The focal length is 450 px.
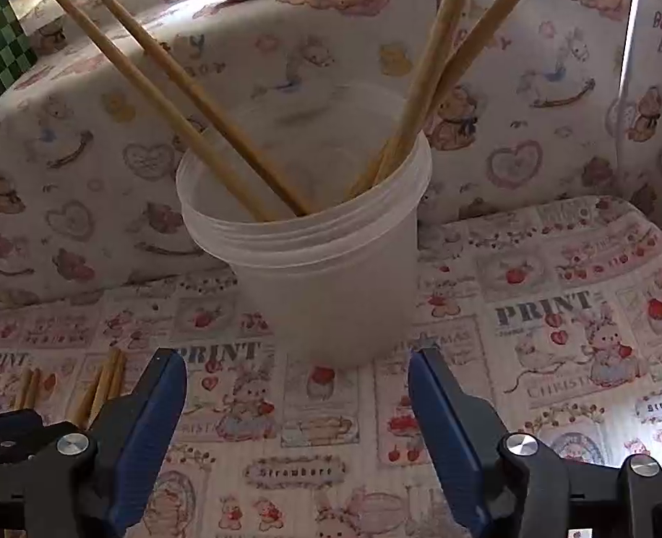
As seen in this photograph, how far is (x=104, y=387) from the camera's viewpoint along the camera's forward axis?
0.716 ft

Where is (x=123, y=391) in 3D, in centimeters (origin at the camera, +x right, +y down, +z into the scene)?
(-11.5, 7.0, 22.3)

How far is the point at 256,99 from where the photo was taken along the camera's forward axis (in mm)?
193

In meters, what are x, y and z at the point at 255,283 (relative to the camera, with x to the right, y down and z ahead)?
(-0.027, 0.005, 0.157)

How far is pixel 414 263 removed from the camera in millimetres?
184

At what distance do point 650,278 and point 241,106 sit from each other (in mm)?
228

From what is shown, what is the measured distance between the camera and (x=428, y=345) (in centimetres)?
20.9

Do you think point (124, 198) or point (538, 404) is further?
point (124, 198)

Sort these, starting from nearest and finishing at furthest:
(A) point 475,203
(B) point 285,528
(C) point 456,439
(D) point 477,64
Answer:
(C) point 456,439 < (B) point 285,528 < (D) point 477,64 < (A) point 475,203

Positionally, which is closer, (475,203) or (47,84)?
(47,84)

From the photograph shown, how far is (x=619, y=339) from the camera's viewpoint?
182mm

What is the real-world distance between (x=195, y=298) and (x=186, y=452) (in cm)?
10.1

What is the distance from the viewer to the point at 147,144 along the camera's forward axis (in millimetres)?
205

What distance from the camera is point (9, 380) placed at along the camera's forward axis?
0.240m

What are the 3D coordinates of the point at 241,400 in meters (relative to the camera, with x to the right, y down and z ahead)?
(-0.043, 0.064, 0.208)

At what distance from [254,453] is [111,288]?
16.5 cm

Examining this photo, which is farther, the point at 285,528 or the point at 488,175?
the point at 488,175

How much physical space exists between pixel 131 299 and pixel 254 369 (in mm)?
109

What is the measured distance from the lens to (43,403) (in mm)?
223

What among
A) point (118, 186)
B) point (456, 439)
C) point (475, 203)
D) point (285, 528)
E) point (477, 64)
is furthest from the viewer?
point (475, 203)

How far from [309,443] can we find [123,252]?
166 mm

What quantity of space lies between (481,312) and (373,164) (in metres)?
0.105

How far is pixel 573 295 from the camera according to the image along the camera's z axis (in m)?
0.206
